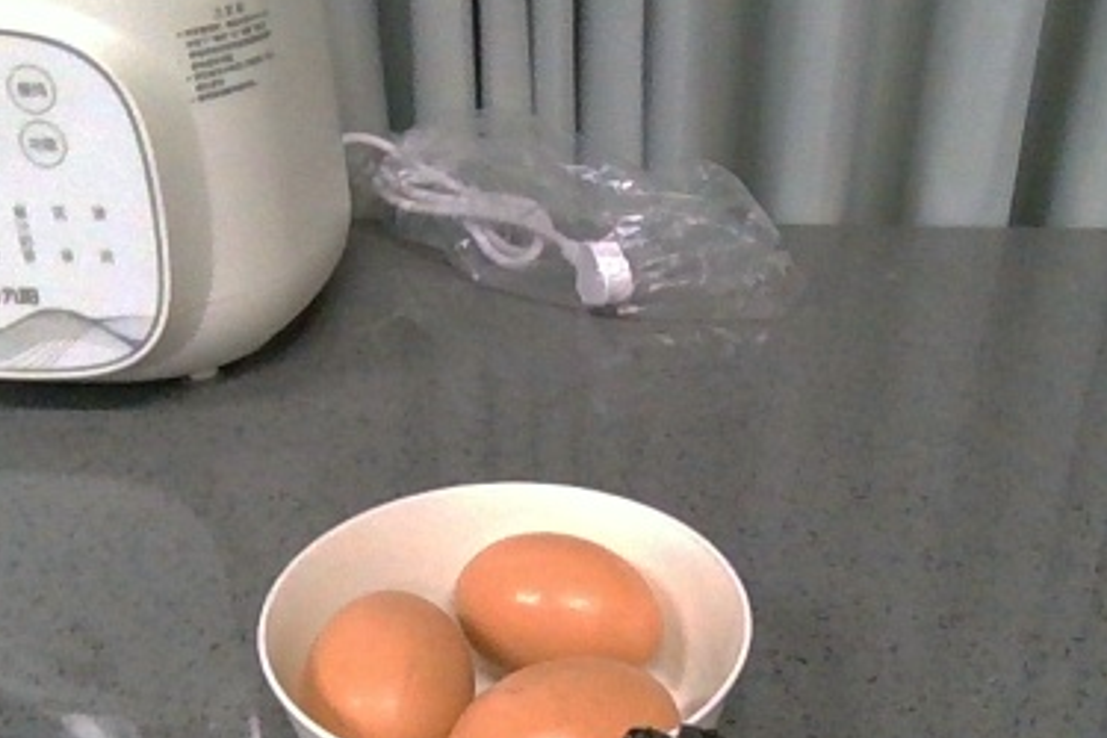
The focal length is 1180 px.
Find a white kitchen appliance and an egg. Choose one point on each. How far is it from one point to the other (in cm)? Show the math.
White kitchen appliance: at (51, 84), depth: about 40.8 cm
Egg: at (562, 712), depth: about 25.9 cm
Offset in the image plane: about 26.1 cm
Depth offset = 40.8 - 25.9 = 14.9 cm
Distance = sqrt(offset in the image plane^2 + depth offset^2) = sqrt(26.1^2 + 14.9^2) = 30.1 cm
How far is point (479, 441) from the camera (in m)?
0.465
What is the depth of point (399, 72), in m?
0.689
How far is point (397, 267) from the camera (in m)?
0.650
